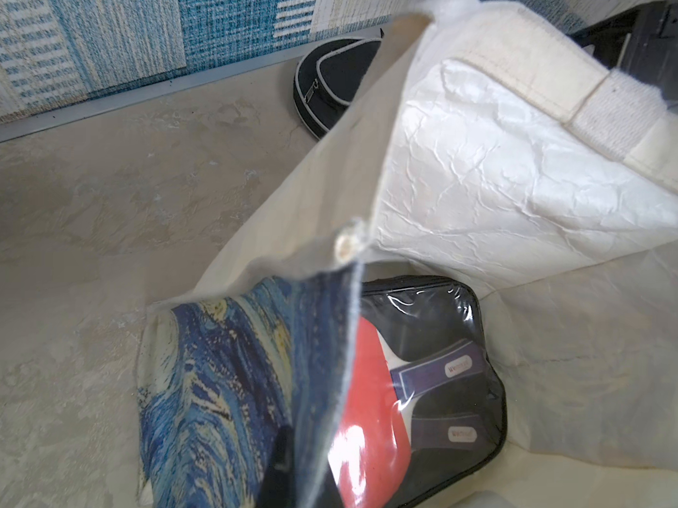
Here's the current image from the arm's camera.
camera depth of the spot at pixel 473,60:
14.9 cm.
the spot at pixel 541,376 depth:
30.5 cm.
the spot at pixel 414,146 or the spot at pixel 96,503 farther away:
The spot at pixel 96,503.
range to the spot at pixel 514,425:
32.0 cm.
